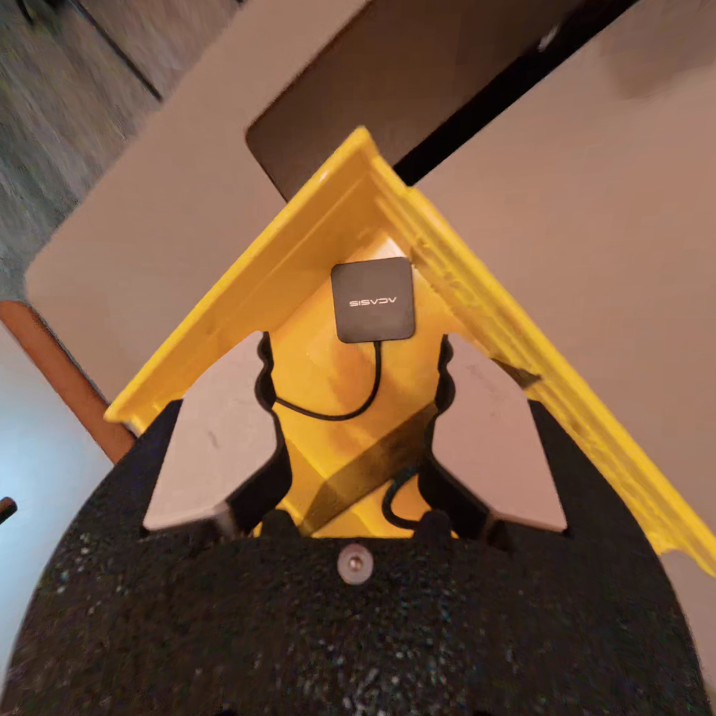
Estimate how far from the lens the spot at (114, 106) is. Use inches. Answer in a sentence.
I'd estimate 39 in.
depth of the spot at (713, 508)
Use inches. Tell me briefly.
Around 9 in.
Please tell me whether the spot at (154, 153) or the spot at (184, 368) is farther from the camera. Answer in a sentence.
The spot at (154, 153) is the more distant one.
